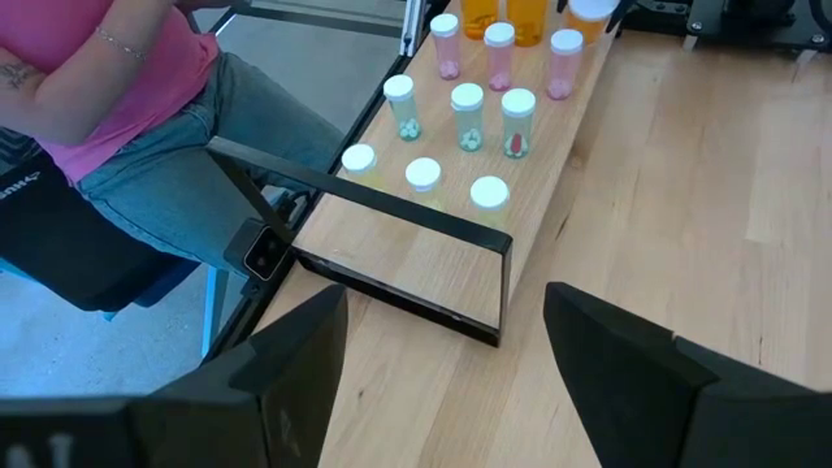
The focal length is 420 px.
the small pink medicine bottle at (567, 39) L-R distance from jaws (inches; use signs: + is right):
5
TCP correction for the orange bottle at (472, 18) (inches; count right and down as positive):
(2, -4)
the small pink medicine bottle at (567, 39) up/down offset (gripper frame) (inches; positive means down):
-3
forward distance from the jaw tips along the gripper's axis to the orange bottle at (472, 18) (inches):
17
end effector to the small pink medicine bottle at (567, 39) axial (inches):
12
